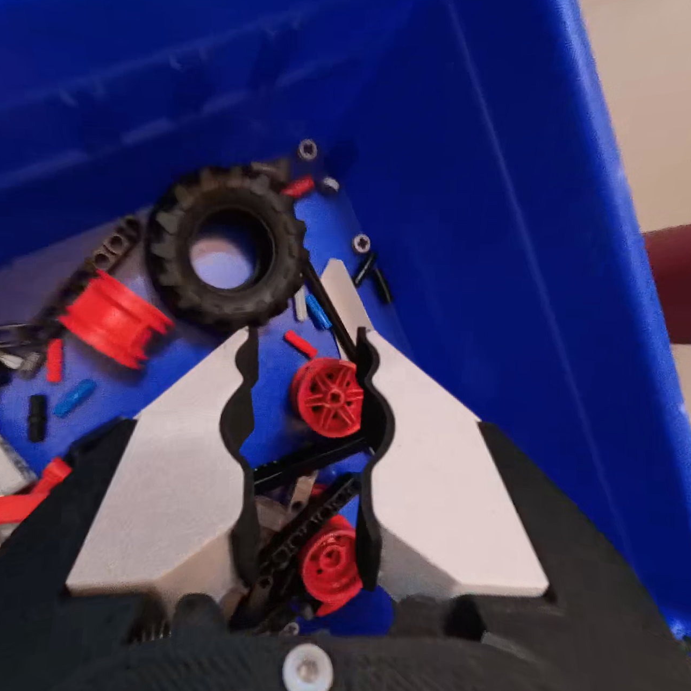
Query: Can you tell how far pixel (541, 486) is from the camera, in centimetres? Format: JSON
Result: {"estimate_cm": 8.0}
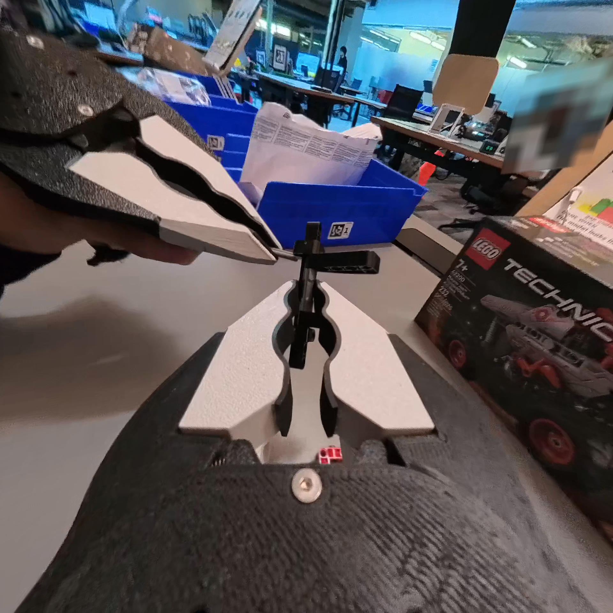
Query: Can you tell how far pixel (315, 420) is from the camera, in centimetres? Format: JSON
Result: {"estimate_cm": 21.0}
